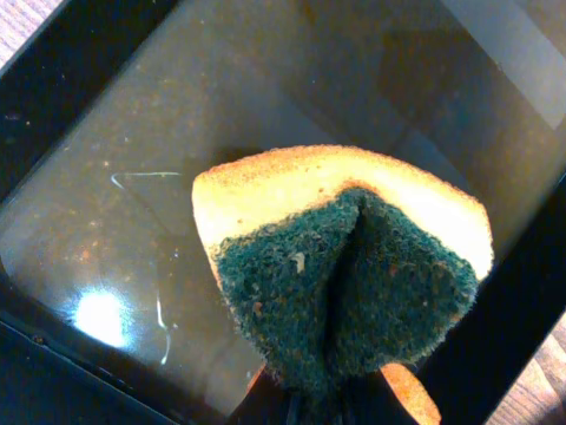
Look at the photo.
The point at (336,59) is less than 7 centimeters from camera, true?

No.

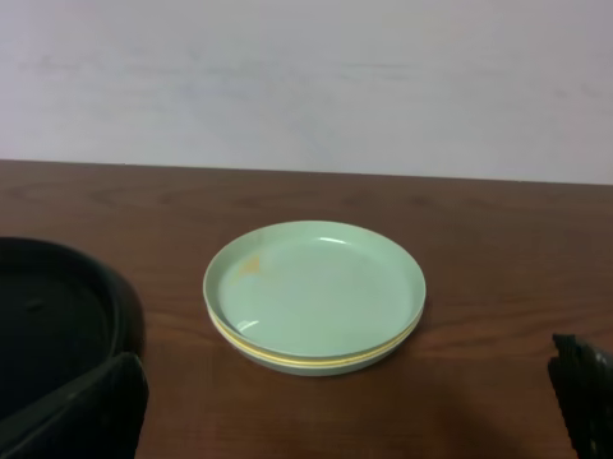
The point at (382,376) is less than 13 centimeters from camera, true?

No.

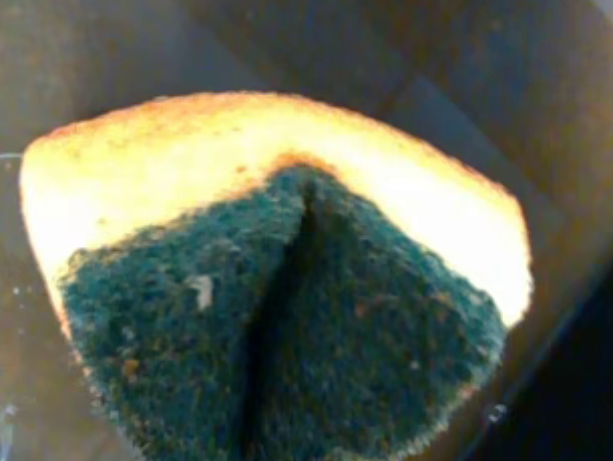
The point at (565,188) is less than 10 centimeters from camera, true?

No.

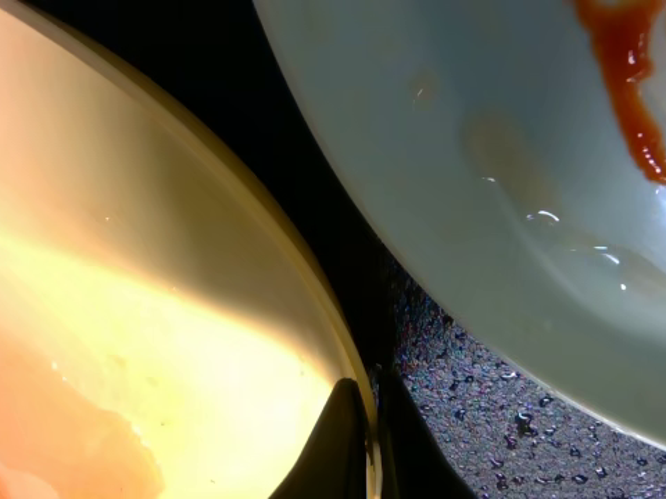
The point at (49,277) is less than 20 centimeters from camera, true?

Yes.

